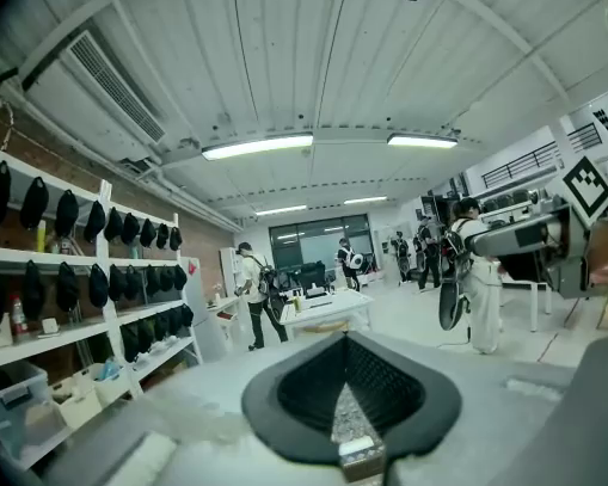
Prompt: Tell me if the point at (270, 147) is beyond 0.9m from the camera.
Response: yep

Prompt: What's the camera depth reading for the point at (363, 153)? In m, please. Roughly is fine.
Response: around 2.7m

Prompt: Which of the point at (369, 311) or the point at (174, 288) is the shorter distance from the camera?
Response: the point at (369, 311)

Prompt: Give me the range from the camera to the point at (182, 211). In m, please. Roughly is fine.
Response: around 3.0m

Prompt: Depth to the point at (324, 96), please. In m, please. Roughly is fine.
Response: around 1.6m

